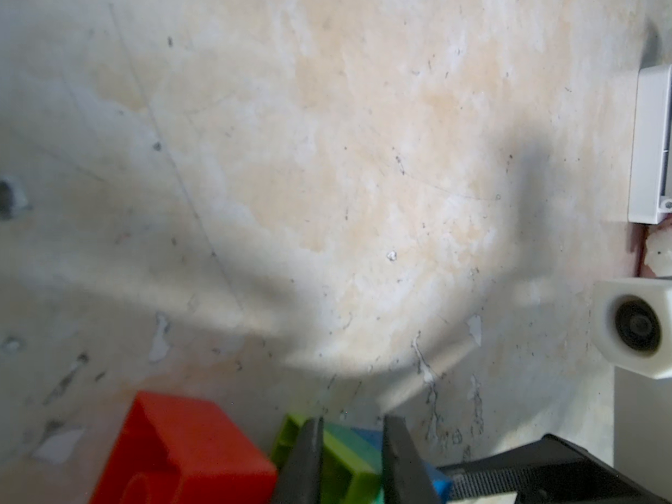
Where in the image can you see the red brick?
[170,478]

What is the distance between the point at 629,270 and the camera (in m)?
0.390

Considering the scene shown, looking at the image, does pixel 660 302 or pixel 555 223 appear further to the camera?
pixel 555 223

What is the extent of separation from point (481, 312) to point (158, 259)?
148mm

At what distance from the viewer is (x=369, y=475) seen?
8.5 cm

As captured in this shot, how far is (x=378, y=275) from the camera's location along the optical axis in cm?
12.7

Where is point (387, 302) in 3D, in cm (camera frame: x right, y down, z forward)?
(1.9, 1.7, 13.2)

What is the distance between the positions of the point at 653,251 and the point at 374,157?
0.396m

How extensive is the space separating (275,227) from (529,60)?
167 mm

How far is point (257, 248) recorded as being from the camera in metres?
0.097

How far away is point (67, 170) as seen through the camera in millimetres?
70

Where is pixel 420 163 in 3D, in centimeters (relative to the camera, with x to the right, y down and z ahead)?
(3.2, -3.1, 13.4)

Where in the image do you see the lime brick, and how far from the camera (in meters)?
(350, 472), 0.086 meters

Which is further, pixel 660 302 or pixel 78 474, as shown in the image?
pixel 660 302

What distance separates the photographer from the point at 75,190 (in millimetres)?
72

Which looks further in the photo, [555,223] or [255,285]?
[555,223]

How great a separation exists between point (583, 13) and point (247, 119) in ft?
0.840

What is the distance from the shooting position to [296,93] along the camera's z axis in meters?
0.097

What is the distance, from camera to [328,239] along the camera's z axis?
0.365ft
